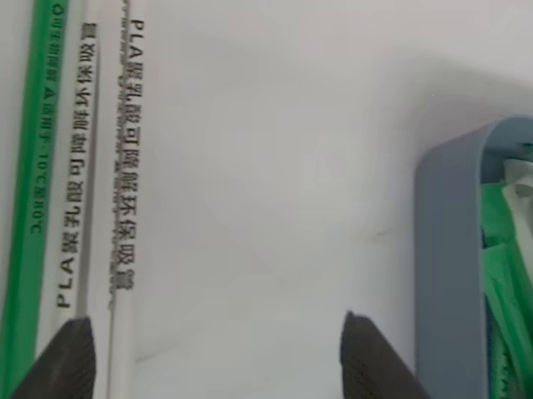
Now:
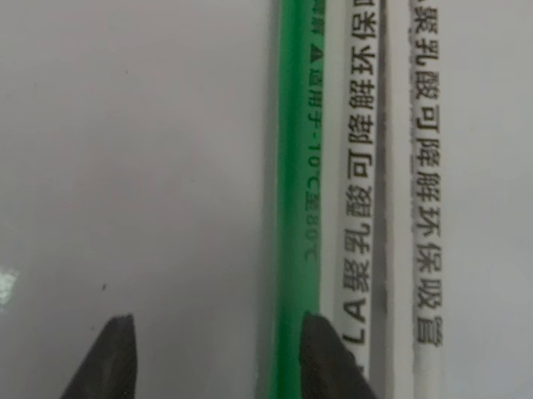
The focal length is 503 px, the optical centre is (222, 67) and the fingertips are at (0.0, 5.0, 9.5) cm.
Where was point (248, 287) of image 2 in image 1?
out of view
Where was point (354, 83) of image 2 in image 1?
[76, 112]
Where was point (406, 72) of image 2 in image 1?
[115, 105]
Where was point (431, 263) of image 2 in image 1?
[127, 233]
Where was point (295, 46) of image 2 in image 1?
[35, 89]
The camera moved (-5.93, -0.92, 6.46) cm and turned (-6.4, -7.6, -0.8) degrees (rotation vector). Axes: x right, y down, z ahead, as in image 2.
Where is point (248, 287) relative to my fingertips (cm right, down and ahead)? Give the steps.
In image 1: out of view, so can't triangulate
Depth by eye ≈ 11.2 cm
Right of the camera ≈ 0.6 cm
Down from the camera ≈ 4.6 cm
Offset = (right, down, depth) − fingertips = (0.6, 4.6, 11.2) − (0.0, 5.0, 9.5) = (0.6, -0.4, 1.7) cm
Between the fingers? no
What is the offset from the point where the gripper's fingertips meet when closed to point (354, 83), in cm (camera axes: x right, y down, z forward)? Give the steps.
In image 1: (76, 112)
Lens distortion: small
Corrected for the turn = (76, 112) rotated by (6.4, 7.6, 0.8) degrees = (146, 54)
Shift in x = 146 − 354 = -208 px
Pixels from centre = 146 − 222 = -76 px
Depth = (focal length × move right − pixels from centre × move ahead) / shift = (503 × (-5.93) − (-76) × 6.46) / (-208) = (-2982.79 − (-490.96)) / (-208) = -2491.83 / (-208) = 12.0 cm
Right of the camera = (x − centre x) × depth / focal length = (354 − 222) × 12.0 / 503 = 3.1 cm
Down from the camera = (y − centre y) × depth / focal length = (83 − 67) × 12.0 / 503 = 0.4 cm
Offset = (right, down, depth) − fingertips = (3.1, 0.4, 12.0) − (0.0, 5.0, 9.5) = (3.1, -4.6, 2.5) cm
Between the fingers? no
